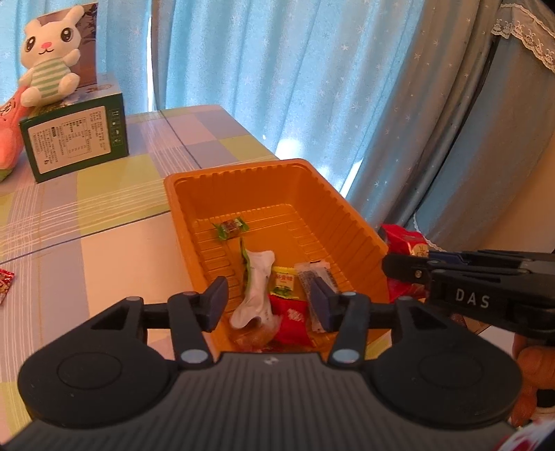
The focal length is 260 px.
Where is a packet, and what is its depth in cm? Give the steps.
Pixel: (228, 229)
Edges: (217, 232), (245, 222)
Span in the image = sqrt((245 - 217)^2 + (232 - 222)^2) = 30 px
Actual span: about 3.9 cm
Depth = focal length * actual span / span in the image = 260 * 3.9 / 30 = 33.8 cm
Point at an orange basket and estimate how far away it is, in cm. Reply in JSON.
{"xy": [295, 215], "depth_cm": 39.5}
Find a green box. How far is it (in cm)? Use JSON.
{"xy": [74, 133], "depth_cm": 33.7}
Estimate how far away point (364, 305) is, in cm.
8.9
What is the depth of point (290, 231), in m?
0.371
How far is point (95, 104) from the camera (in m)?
0.334
